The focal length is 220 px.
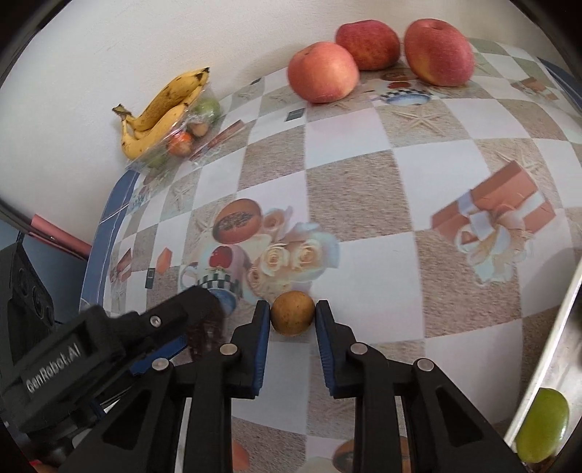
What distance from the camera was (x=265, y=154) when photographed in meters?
0.20

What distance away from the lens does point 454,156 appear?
0.366 ft

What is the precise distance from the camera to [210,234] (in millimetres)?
194

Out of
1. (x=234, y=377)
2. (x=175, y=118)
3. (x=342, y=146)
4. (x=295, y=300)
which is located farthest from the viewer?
(x=175, y=118)

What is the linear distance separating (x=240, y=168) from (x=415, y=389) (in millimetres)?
216

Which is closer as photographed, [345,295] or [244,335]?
[244,335]

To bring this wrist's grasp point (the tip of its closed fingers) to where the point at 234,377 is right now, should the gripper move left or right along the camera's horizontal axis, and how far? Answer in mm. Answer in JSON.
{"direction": "left", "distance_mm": 20}

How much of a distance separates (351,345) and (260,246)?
0.10 metres

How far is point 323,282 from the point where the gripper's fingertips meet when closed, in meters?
0.03

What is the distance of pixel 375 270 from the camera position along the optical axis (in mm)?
121

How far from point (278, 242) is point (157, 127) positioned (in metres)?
0.27

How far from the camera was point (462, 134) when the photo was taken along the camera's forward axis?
11.1cm

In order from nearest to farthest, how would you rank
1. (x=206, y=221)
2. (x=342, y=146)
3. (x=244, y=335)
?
(x=244, y=335)
(x=342, y=146)
(x=206, y=221)

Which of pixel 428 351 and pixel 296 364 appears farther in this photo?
pixel 296 364

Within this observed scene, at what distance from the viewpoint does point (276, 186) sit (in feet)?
0.57

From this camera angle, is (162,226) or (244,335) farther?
(162,226)

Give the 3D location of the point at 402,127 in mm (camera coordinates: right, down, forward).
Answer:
(86, -94, 137)

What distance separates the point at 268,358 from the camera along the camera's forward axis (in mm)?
133

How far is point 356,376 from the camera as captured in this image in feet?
0.22

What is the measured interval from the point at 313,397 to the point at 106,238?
20.85 inches

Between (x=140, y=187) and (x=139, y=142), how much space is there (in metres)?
0.11

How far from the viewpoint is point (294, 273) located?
5.69 inches

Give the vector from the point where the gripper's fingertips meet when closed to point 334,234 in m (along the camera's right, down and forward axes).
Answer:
(0.027, -0.046, 0.011)

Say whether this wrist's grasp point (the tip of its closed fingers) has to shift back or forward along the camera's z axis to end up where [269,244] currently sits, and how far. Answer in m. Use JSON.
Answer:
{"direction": "forward", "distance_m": 0.031}

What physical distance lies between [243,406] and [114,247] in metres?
0.37

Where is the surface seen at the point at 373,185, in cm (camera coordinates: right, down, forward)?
(5.5, -4.3, 13.6)

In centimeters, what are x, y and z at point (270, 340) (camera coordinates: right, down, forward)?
(-1.3, 5.9, 13.7)
